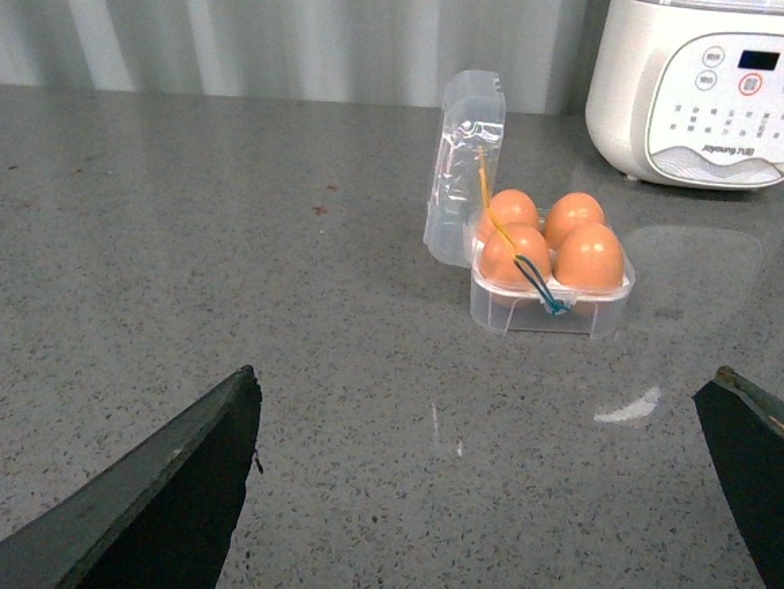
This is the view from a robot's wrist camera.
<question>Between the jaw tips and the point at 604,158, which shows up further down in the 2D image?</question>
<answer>The jaw tips are further down in the 2D image.</answer>
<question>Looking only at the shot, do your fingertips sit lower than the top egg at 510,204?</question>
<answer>Yes.</answer>
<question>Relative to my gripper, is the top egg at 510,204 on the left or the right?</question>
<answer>Right, that's it.</answer>
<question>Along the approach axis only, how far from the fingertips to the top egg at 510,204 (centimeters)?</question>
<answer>24.8 cm forward.</answer>
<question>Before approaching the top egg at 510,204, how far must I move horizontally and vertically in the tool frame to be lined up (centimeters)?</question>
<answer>Go 4.3 cm right and 6.8 cm down.</answer>
